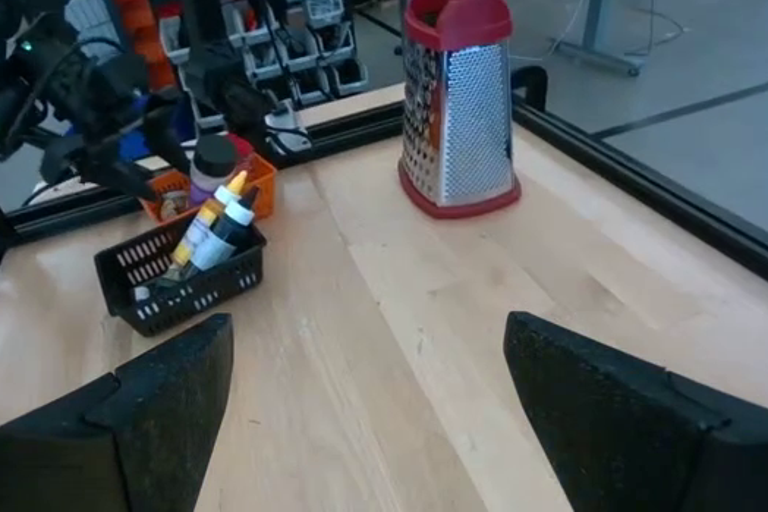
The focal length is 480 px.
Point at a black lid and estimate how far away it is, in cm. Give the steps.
Pixel: (217, 153)
Endpoints: (196, 151), (236, 160)
Apparent size = √((236 − 196)² + (160 − 151)²) = 41 px
Actual size ≈ 4.3 cm
Distance from the camera = focal length × actual size / apparent size = 480 × 4.3 / 41 = 50.3 cm
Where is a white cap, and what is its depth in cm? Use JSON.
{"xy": [239, 213], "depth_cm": 47.2}
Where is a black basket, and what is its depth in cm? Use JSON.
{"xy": [132, 263], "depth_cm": 51.4}
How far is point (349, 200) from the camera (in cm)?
59.2
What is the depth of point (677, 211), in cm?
45.5
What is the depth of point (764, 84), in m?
2.25
